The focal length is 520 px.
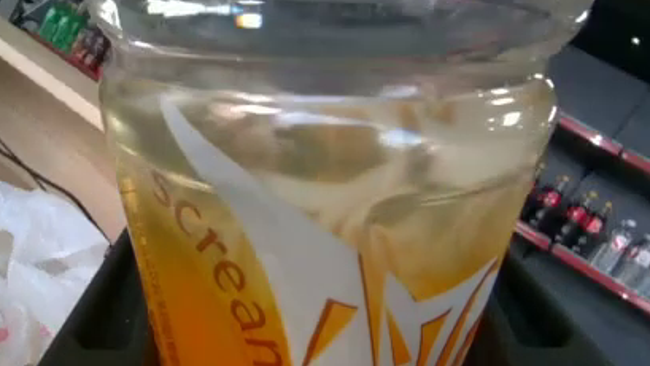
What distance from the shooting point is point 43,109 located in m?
0.71

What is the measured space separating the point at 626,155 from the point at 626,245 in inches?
14.63

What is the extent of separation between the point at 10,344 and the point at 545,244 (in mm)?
1965

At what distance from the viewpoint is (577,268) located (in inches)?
78.76

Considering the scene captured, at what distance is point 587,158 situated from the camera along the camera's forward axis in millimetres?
2205

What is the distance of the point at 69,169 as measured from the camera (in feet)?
2.31

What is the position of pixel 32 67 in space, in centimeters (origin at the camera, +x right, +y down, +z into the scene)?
(-36.9, -14.6, 62.4)

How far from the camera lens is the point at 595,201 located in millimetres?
2123

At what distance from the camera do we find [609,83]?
2.46 meters

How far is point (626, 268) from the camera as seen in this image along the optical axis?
1.99 meters

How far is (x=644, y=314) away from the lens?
208.7 centimetres

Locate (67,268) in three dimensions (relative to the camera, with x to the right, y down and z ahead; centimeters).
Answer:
(-17.9, 5.9, 33.9)
